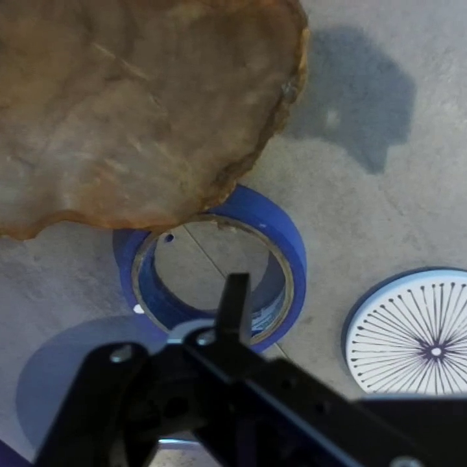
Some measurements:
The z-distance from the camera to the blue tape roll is 25.3 cm.
